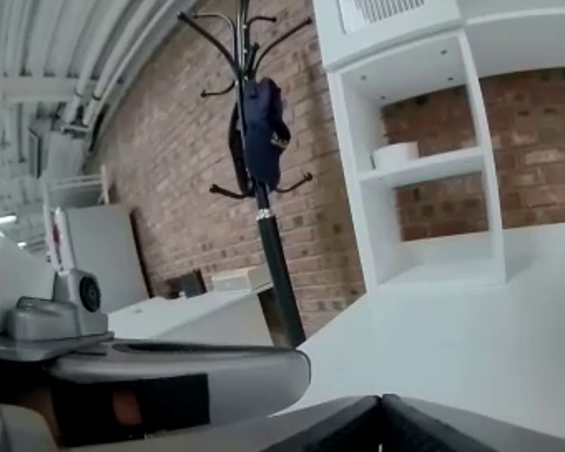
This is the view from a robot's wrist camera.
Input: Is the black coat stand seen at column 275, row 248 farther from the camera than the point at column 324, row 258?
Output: Nope
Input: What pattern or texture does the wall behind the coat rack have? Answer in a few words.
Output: Reddish-brown brickwork
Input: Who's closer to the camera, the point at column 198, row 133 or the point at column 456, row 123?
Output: The point at column 456, row 123
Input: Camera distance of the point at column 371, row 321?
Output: ~378 millimetres
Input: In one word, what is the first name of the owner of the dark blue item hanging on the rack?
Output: Unknown; the photo can't show that
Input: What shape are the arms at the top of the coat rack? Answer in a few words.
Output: Curved, like hooks
